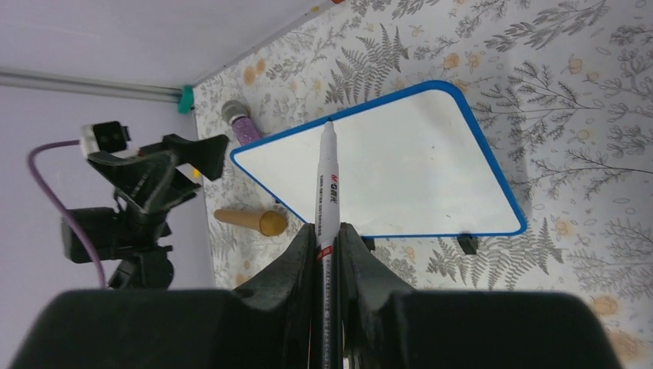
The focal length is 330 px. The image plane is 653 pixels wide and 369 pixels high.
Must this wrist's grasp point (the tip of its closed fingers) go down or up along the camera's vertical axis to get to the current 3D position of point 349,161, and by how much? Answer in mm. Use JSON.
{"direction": "up", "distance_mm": 46}

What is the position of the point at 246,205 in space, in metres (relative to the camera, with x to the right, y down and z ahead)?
(-0.179, 0.037, 0.715)

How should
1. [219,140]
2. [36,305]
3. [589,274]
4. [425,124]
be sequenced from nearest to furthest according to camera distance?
[425,124] → [589,274] → [219,140] → [36,305]

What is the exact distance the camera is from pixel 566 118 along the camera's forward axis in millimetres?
330

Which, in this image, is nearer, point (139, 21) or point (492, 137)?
point (492, 137)

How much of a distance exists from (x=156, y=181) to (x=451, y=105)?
31.8 cm

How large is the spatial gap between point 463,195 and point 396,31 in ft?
0.825

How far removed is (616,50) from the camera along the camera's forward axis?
0.301 metres

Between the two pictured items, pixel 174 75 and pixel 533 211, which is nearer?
pixel 533 211

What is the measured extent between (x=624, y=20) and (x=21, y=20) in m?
0.747

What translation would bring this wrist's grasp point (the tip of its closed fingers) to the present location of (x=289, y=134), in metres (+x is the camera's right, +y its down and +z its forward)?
(-0.041, -0.074, 0.196)

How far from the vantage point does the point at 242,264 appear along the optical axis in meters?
0.746

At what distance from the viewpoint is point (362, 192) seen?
0.388 m

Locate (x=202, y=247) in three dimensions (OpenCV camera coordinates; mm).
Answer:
(-351, 164, 914)

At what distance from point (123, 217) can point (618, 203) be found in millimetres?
564

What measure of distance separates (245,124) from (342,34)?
25.2 cm

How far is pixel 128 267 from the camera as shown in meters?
0.467

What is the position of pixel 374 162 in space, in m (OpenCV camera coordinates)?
(0.045, -0.026, 0.333)

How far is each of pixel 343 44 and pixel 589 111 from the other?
1.086 feet

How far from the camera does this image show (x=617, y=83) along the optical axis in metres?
0.303

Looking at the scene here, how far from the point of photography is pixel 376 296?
2.75 inches

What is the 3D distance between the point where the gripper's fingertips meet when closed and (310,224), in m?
0.013

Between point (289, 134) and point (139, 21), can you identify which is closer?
point (289, 134)

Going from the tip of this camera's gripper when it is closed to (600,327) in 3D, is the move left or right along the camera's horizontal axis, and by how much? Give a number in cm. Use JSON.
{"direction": "right", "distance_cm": 2.7}

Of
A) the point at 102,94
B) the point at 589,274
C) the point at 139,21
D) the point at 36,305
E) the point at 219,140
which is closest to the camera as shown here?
the point at 589,274

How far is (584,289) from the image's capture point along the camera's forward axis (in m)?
0.333

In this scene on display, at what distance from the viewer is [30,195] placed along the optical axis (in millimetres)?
654
